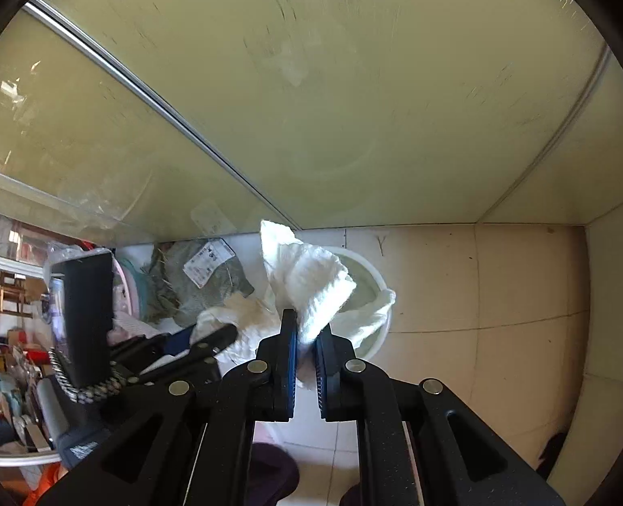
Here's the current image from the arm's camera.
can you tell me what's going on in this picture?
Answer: a black gripper is reaching toward some crumpled white material at a round white container on a tiled floor, with pale yellowish panels behind and assorted clutter off to the left.
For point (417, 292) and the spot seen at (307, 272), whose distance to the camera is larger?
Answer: point (417, 292)
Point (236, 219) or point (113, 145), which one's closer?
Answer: point (113, 145)
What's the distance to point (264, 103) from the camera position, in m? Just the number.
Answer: 0.143
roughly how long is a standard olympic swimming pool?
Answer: about 50 metres
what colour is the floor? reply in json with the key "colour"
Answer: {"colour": "beige"}
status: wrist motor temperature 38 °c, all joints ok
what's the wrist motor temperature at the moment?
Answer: the wrist motor is at 38 °c.
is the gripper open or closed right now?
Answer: it's mostly closed, with just a narrow gap between the fingers.
